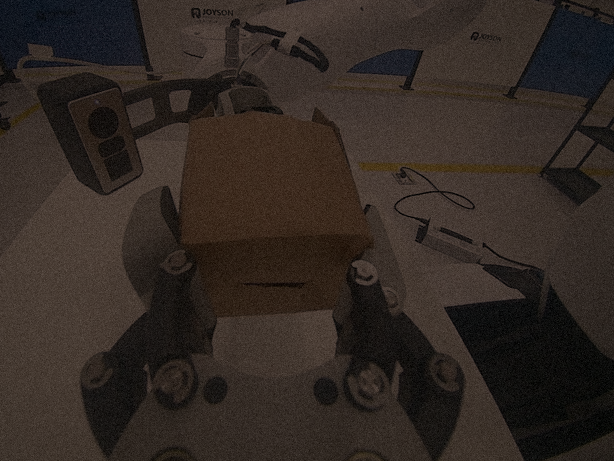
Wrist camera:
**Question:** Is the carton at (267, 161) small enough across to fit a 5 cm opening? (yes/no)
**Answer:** No.

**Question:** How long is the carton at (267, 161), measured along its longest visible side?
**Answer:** 10.6 cm.

